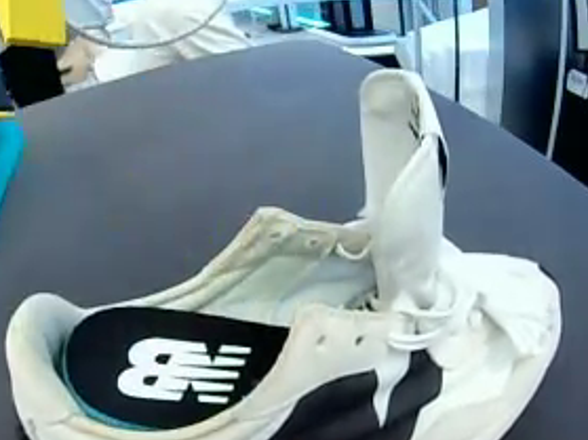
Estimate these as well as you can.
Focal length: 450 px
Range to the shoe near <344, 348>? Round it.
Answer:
6 inches
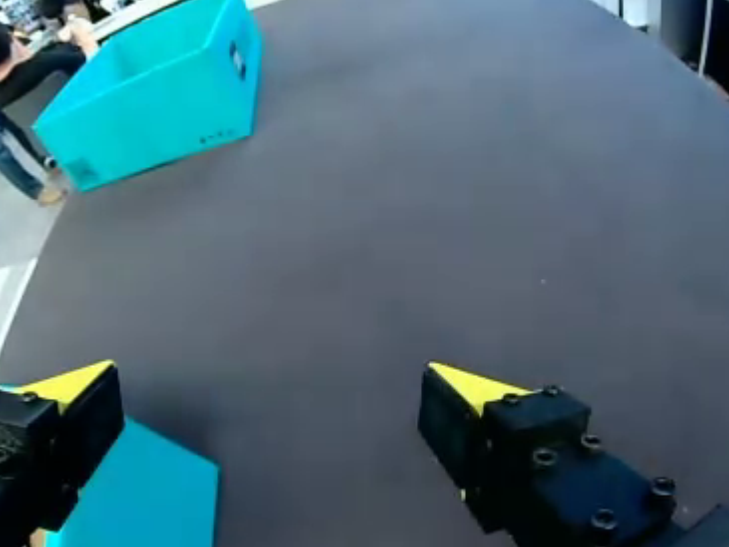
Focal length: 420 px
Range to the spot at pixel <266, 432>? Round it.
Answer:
11 inches
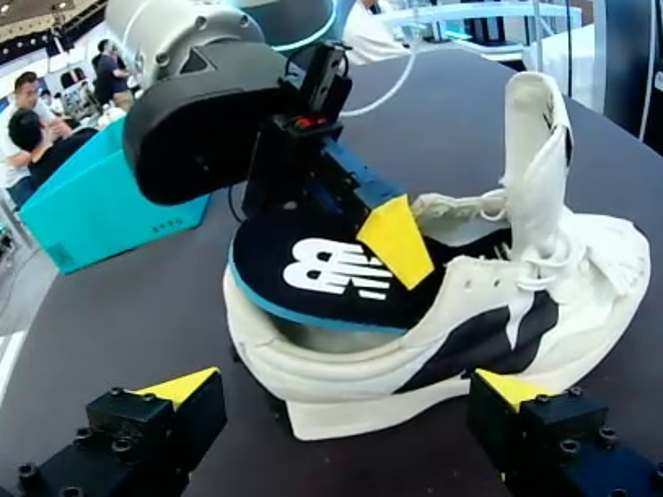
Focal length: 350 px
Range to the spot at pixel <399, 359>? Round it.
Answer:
6 inches
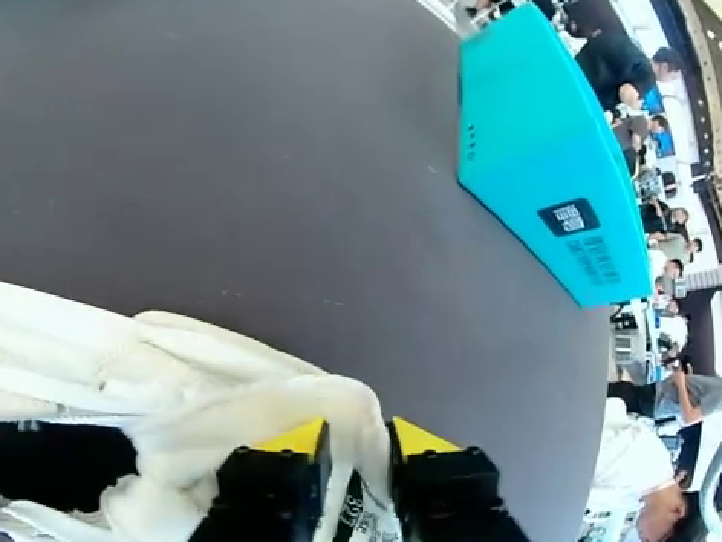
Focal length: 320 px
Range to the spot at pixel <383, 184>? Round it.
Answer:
9 inches
